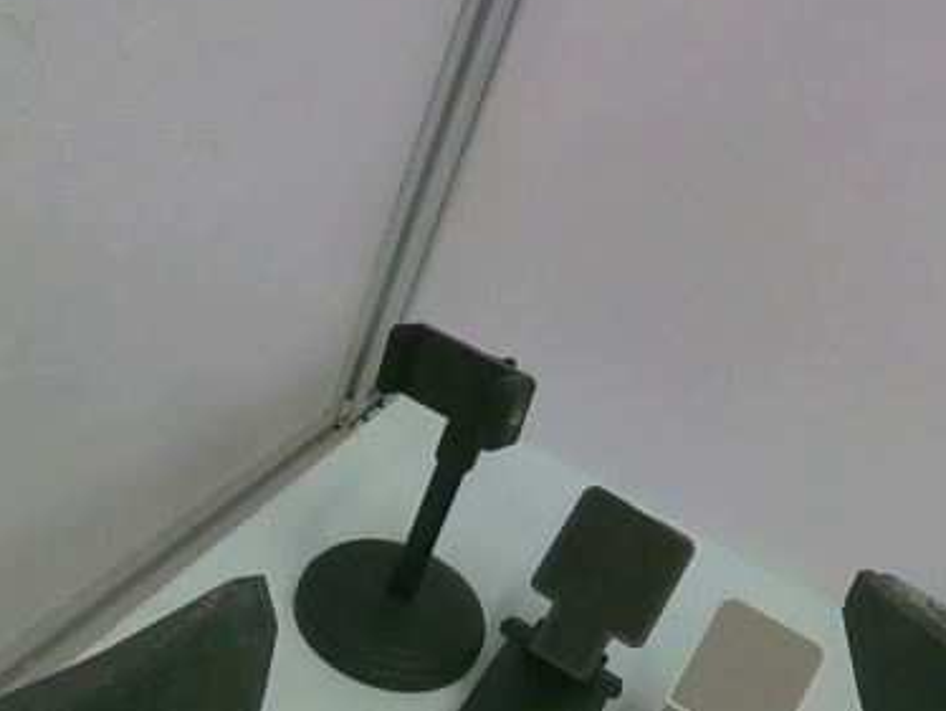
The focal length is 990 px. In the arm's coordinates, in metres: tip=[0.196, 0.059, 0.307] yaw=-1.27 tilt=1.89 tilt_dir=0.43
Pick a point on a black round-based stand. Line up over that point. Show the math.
Black round-based stand: pixel (413, 646)
Spot straight below the gripper: below the picture
Error right in the picture ≈ 0.025 m
Error up in the picture ≈ 0.296 m
Picture right, in the arm's axes = (cos(yaw), sin(yaw)) = (cos(-1.27), sin(-1.27)) = (0.296, -0.955)
Picture up, in the arm's axes = (-sin(yaw), cos(yaw)) = (0.955, 0.296)
Move = error right * picture right + error up * picture up = 0.025 * (0.296, -0.955) + 0.296 * (0.955, 0.296) = (0.290, 0.064) m
New position = tip + move = (0.196, 0.059) + (0.290, 0.064) = (0.486, 0.123) m
Distance to move = sqrt(0.290^2 + 0.064^2) = 0.297 m
Lined up already (within 0.02 m)? 0.297 >= 0.02, so no
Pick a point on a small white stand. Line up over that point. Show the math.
Small white stand: pixel (744, 684)
Spot straight below the gripper: below the picture
Error right in the picture ≈ 0.187 m
Error up in the picture ≈ 0.257 m
Picture right, in the arm's axes = (cos(yaw), sin(yaw)) = (cos(-1.27), sin(-1.27)) = (0.296, -0.955)
Picture up, in the arm's axes = (-sin(yaw), cos(yaw)) = (0.955, 0.296)
Move = error right * picture right + error up * picture up = 0.187 * (0.296, -0.955) + 0.257 * (0.955, 0.296) = (0.301, -0.103) m
New position = tip + move = (0.196, 0.059) + (0.301, -0.103) = (0.497, -0.044) m
Distance to move = sqrt(0.301^2 + (-0.103)^2) = 0.318 m
Lined up already (within 0.02 m)? 0.318 >= 0.02, so no
